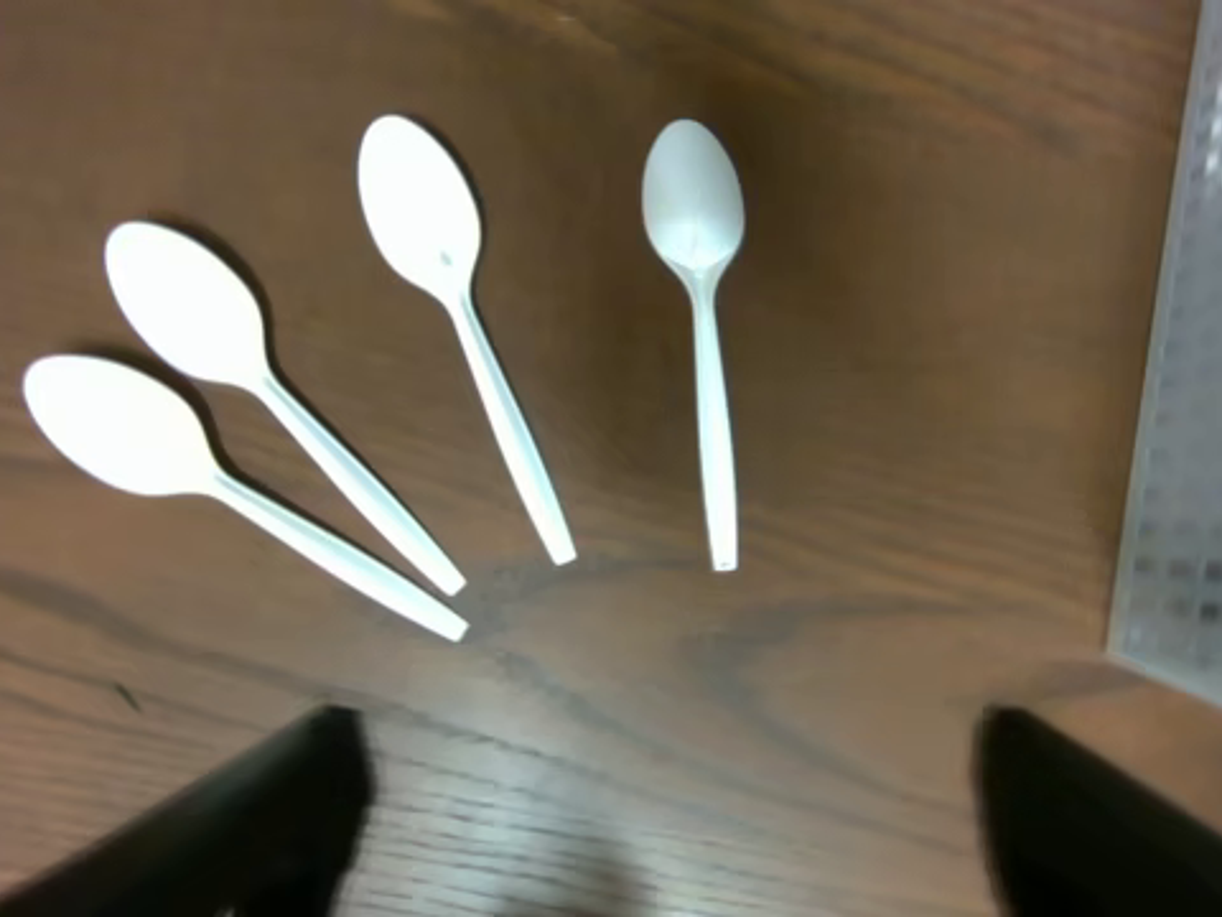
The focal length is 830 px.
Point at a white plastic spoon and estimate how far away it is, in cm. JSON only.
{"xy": [693, 189], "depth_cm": 30.7}
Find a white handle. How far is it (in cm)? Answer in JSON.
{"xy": [360, 571], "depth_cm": 29.2}
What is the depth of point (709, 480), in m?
0.304
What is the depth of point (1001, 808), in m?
0.088
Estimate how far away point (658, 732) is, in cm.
29.7
